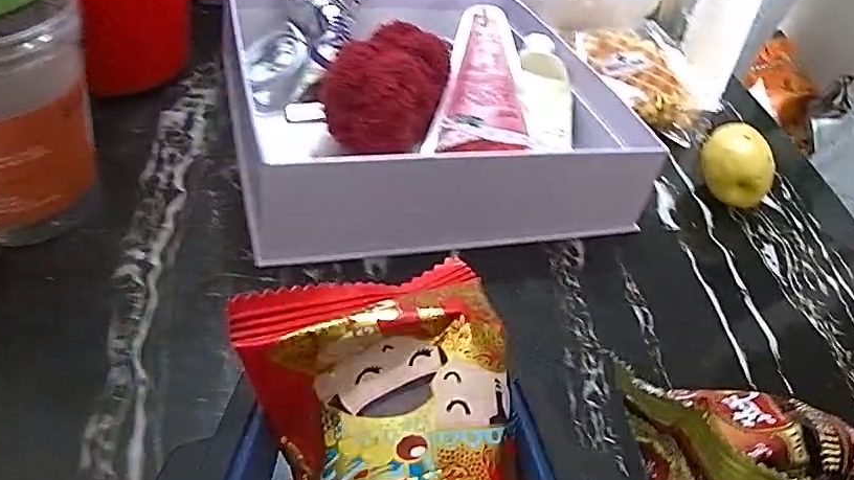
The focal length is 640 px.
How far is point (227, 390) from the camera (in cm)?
24.7
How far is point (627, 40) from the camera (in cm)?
45.8
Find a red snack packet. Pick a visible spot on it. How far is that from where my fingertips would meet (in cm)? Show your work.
Where the fingertips would meet: pixel (381, 390), depth ~ 13.1 cm
Red snack packet: pixel (384, 386), depth ~ 10.2 cm
Forward = object depth - fingertip depth = 10.2 - 13.1 = -2.9 cm
Right of the fingertips ~ 0.0 cm
Down from the fingertips ~ -0.8 cm
Distance = sqrt(forward**2 + right**2 + down**2) = sqrt((-2.9)**2 + 0.0**2 + (-0.8)**2) = 3.0 cm
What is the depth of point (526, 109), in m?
0.395
